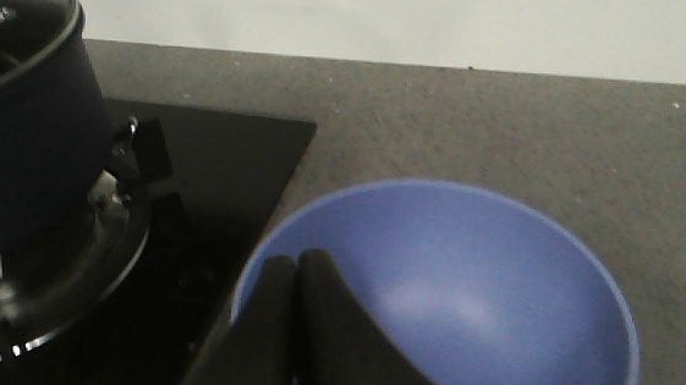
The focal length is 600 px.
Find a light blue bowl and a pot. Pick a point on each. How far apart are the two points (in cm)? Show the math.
Light blue bowl: at (488, 295), depth ≈ 28.8 cm
Pot: at (7, 135), depth ≈ 25.7 cm
Gap across the image ≈ 22.8 cm
Depth gap = 28.8 - 25.7 = 3.1 cm
Total distance = sqrt(gap across the image^2 + depth gap^2) = sqrt(22.8^2 + 3.1^2) = 23.0 cm
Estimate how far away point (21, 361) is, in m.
0.30
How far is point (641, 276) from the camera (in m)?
0.32
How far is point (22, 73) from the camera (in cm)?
25.2
